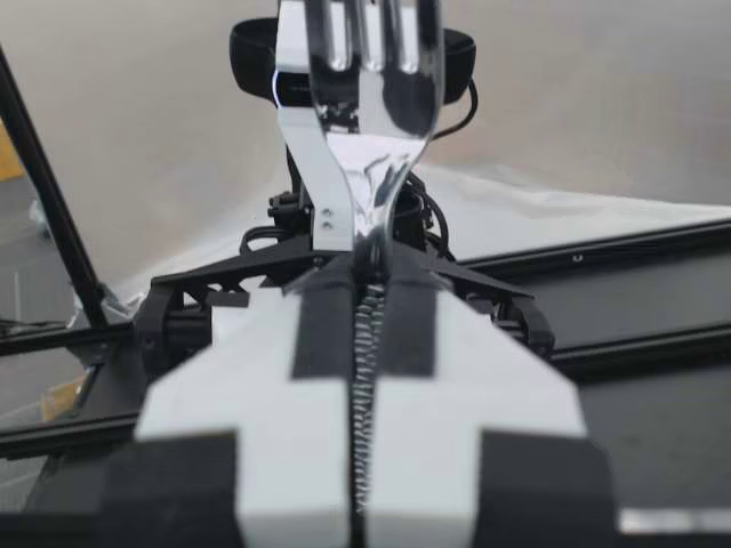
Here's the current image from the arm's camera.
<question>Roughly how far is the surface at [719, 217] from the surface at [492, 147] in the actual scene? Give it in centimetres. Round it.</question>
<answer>25 centimetres.</answer>
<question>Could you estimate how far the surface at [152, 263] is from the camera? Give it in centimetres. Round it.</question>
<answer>79 centimetres.</answer>
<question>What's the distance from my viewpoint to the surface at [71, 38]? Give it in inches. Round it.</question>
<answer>26 inches.</answer>
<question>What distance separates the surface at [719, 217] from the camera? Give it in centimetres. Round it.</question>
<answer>73 centimetres.</answer>
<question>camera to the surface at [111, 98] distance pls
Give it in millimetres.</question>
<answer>699 millimetres.</answer>
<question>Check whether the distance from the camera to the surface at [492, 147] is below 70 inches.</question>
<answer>Yes.</answer>
